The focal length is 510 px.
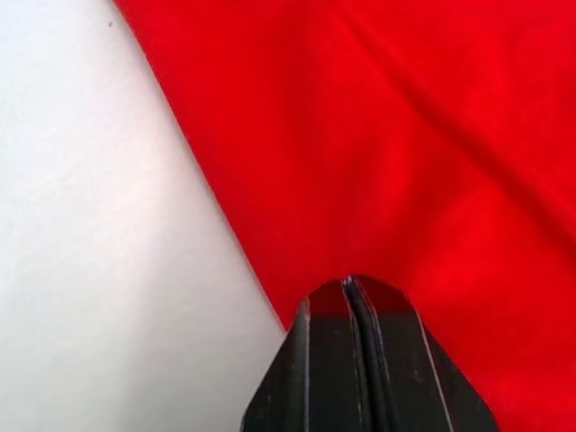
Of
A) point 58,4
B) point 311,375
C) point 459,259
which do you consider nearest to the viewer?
point 311,375

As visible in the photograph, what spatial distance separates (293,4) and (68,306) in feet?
0.304

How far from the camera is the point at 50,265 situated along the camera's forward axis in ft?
0.373

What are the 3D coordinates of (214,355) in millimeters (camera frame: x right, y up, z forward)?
(-14, -28, 100)

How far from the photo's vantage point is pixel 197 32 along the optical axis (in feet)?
0.456

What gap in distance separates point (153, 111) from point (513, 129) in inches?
3.52

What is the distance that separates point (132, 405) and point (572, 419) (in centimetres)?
8.2

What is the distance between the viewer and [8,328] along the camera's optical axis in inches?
4.26

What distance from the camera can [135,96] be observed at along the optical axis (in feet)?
0.459

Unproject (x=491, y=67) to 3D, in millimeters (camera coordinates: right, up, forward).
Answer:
(49, 36, 120)

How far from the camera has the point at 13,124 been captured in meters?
0.142

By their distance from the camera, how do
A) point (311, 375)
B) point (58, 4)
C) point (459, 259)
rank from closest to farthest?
point (311, 375), point (459, 259), point (58, 4)

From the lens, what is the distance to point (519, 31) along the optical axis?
0.411ft

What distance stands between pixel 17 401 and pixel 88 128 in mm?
70

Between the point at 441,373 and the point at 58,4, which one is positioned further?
the point at 58,4

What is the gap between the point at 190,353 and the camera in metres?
0.102

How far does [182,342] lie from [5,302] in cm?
4.0

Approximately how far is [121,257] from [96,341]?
1.8 centimetres

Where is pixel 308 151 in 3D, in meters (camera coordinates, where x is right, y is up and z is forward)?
(0.005, 0.015, 0.117)

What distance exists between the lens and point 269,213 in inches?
4.49

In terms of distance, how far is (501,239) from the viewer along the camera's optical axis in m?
0.099

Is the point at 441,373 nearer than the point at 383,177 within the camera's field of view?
Yes

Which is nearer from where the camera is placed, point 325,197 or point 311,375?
point 311,375
